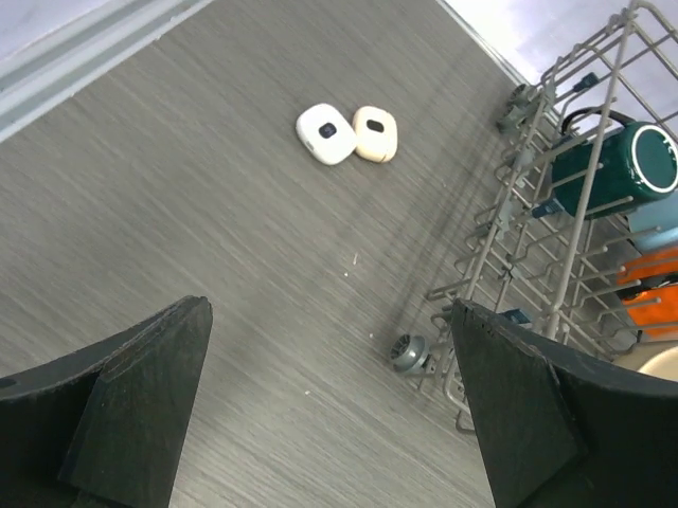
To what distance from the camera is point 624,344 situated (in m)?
0.475

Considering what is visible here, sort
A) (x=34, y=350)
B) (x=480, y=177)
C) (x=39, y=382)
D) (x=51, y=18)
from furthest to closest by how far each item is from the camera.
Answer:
(x=480, y=177) > (x=51, y=18) > (x=34, y=350) > (x=39, y=382)

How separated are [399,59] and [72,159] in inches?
13.48

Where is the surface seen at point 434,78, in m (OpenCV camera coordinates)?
(0.109, -0.205, 0.477)

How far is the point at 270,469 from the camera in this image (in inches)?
11.28

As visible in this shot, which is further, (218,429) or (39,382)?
(218,429)

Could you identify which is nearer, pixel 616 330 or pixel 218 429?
pixel 218 429

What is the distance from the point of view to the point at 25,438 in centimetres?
6.2

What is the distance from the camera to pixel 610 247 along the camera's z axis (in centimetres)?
49.8

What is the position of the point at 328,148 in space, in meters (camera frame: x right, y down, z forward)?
(-0.010, -0.093, 0.357)

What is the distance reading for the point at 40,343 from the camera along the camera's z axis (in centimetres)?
24.8

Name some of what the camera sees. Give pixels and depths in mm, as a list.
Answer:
- white case (325, 134): 357 mm

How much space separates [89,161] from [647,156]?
1.594 ft

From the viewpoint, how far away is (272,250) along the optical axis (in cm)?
33.1

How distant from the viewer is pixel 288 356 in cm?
31.4

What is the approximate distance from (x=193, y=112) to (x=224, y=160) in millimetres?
46

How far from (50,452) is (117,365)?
0.074ft

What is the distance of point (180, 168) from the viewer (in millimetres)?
315
